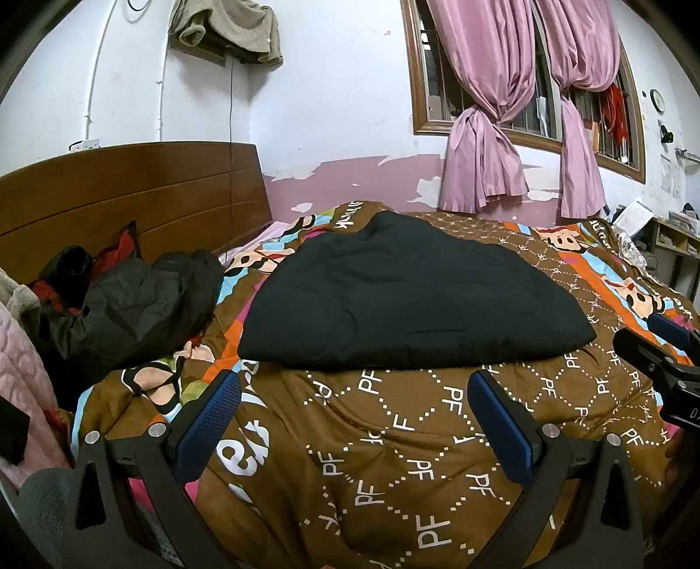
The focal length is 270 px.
The estimated depth of the surface at x=478, y=293 from the camera is 31.1 centimeters.
In camera coordinates, the surface at x=197, y=217 has a depth of 86.3 centimeters.
The surface at x=302, y=110 has a depth from the camera of 119.9 centimeters.
In the real scene, the surface at x=302, y=313 and the surface at x=506, y=191 are separated by 133.9 centimeters, point to point.
